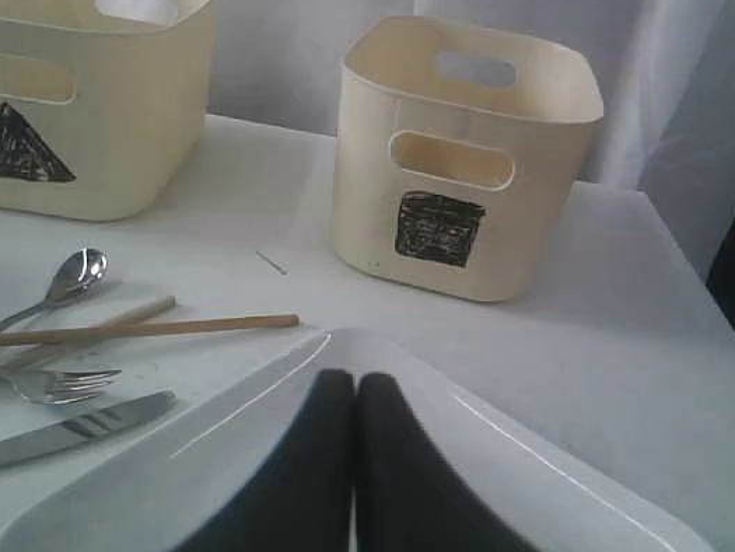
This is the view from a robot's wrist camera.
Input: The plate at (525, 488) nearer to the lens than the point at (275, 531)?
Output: No
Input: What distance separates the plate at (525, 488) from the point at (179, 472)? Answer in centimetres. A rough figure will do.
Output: 17 cm
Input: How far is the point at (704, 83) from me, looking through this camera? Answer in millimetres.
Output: 697 mm
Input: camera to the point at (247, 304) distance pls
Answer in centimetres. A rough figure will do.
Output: 46 cm
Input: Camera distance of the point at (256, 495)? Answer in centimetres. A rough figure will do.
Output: 8 cm
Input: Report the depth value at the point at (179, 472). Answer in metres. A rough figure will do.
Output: 0.33 m
